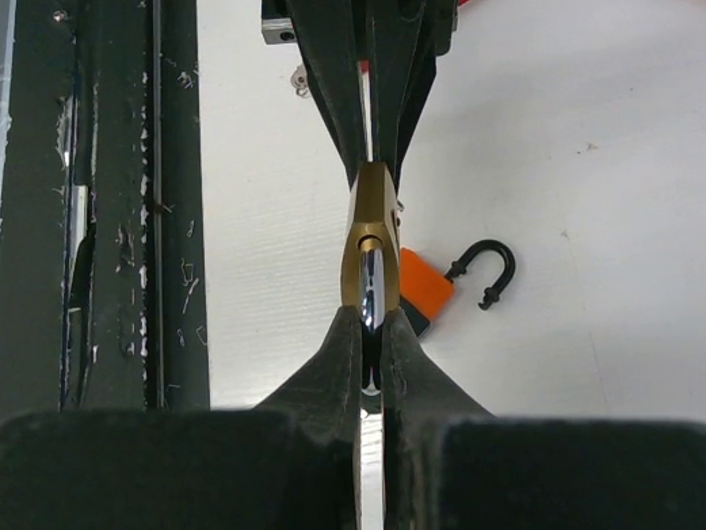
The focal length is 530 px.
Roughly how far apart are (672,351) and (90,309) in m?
0.38

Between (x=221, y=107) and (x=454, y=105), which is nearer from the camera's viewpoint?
(x=454, y=105)

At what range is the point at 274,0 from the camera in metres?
0.20

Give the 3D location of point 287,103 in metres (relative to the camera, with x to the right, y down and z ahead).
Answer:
(-0.047, -0.117, 0.386)

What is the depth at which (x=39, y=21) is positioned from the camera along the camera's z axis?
45.3 cm

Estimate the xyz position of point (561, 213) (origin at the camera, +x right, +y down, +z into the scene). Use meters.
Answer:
(0.130, -0.032, 0.324)

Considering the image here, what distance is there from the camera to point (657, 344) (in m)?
0.29

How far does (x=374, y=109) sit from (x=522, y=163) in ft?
0.64

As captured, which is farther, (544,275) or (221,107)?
(221,107)

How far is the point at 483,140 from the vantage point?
347 millimetres

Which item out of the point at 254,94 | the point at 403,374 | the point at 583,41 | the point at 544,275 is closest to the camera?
the point at 403,374

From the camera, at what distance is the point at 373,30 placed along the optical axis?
0.16 m

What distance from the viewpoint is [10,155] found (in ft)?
1.39

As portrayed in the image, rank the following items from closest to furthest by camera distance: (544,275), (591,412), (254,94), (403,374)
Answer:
1. (403,374)
2. (591,412)
3. (544,275)
4. (254,94)

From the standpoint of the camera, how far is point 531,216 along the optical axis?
0.33m

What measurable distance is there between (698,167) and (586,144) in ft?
0.22

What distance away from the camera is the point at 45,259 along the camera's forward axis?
1.289ft

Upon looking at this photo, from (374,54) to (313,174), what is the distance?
0.20m

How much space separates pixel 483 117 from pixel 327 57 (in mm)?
211

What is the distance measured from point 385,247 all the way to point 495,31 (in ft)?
0.92

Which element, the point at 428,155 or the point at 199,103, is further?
the point at 199,103

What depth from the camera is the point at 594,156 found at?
1.077 ft

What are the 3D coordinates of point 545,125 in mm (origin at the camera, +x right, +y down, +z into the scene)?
(126, -92, 340)
